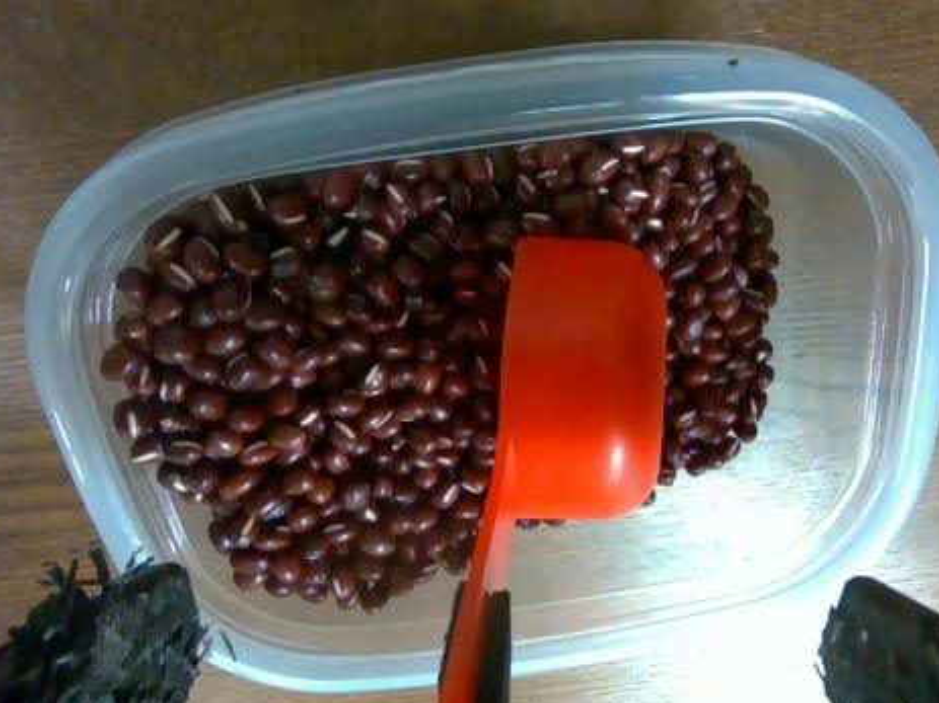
Looking at the image, are the gripper's fingertips to the left or to the right of the container at column 733, row 558?
left
Across the image, toward the scoop at column 583, row 355, which way does the container at column 733, row 558 need to go? Left or right?
left
If a person carried the container at column 733, row 558 to the scoop at column 583, row 355, would they be moving it farther from the camera or closer to the camera?
closer
Is the container at column 733, row 558 down or up from the scoop at column 583, row 355 as it appears in the image?
down
